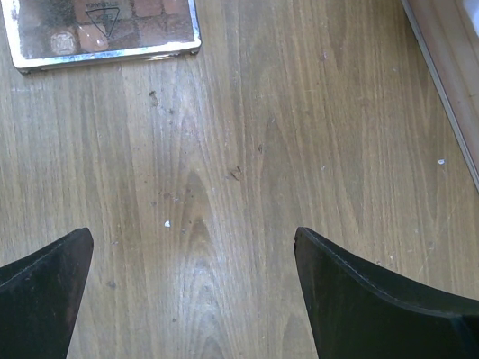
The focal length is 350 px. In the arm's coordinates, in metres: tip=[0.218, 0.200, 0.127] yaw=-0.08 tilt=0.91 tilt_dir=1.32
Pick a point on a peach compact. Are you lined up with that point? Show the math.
Peach compact: pixel (64, 26)
Spot straight below the gripper: (165, 220)
Gap right in the image ≈ -0.069 m
Gap up in the image ≈ 0.135 m
Image right, in the arm's axes = (cos(yaw), sin(yaw)) = (cos(-0.08), sin(-0.08)) = (0.997, -0.080)
Image up, in the arm's axes = (-sin(yaw), cos(yaw)) = (0.080, 0.997)
Move = gap right * image right + gap up * image up = -0.069 * (0.997, -0.080) + 0.135 * (0.080, 0.997) = (-0.058, 0.140) m
Goal = tip + move = (0.218, 0.200) + (-0.058, 0.140) = (0.160, 0.340) m
Length of the move = sqrt((-0.058)^2 + 0.140^2) = 0.152 m
Lined up (within 0.02 m)? 0.152 >= 0.02, so no
